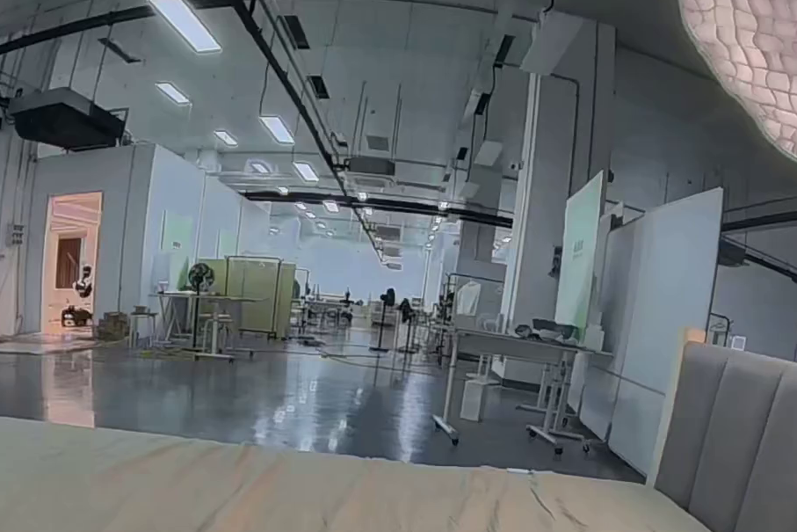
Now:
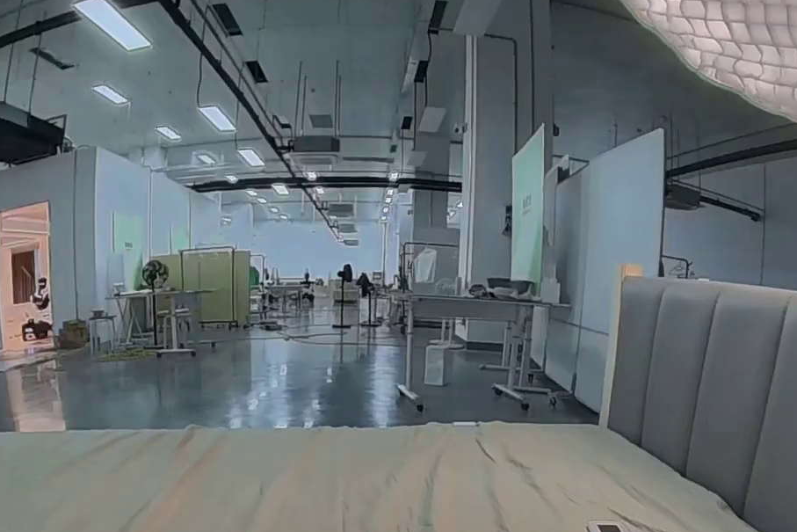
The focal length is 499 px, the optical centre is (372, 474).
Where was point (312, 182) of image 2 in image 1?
[362, 202]
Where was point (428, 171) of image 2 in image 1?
[478, 204]
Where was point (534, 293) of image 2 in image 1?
[579, 339]
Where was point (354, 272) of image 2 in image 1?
[397, 296]
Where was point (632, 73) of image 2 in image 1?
[689, 126]
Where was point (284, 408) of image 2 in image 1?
[312, 425]
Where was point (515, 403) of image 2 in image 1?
[549, 446]
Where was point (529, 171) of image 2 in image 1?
[583, 215]
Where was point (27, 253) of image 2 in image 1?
[74, 240]
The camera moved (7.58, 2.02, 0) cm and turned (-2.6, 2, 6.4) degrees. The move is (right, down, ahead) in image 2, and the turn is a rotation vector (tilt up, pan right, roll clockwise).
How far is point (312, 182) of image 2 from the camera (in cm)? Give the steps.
Same point in image 1: (362, 202)
Lens distortion: too large to triangulate
Estimated depth ≈ 634.3 cm
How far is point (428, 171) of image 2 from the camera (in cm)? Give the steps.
Same point in image 1: (478, 204)
Lens distortion: too large to triangulate
Estimated depth ≈ 636.4 cm
